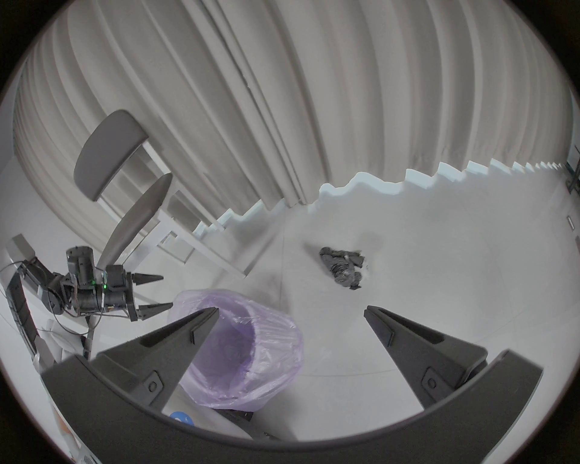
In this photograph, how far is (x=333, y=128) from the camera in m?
0.48

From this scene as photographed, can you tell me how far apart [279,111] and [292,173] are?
23.4 centimetres

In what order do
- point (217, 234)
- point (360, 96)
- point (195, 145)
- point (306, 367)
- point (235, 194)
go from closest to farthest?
point (306, 367) < point (360, 96) < point (195, 145) < point (235, 194) < point (217, 234)

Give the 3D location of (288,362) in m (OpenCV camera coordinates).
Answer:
(-0.001, 0.213, 0.211)

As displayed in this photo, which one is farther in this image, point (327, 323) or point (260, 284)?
point (260, 284)

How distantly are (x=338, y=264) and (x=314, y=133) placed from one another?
1.611 feet

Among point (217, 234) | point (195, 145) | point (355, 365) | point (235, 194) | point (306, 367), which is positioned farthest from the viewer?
point (217, 234)

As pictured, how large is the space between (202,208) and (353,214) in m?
0.72

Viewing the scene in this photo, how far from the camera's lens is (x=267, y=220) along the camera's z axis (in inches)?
31.01

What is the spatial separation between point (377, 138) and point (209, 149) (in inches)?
26.97

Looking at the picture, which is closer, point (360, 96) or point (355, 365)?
point (355, 365)

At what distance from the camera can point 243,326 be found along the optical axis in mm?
271

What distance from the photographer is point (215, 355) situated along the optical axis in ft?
1.07

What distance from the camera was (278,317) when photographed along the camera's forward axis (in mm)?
263

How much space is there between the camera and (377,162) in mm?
577

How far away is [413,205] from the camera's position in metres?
0.53

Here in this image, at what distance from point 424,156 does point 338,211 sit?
45.3 cm

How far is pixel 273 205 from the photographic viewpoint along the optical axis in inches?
30.50

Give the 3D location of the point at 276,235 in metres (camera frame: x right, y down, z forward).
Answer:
(-0.056, 0.012, 0.705)

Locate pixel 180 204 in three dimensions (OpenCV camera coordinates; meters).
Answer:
(-0.658, -0.173, 0.824)

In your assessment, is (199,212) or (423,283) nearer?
(423,283)

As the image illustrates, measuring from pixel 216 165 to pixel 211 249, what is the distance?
39.4 centimetres

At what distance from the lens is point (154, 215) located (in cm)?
31.2
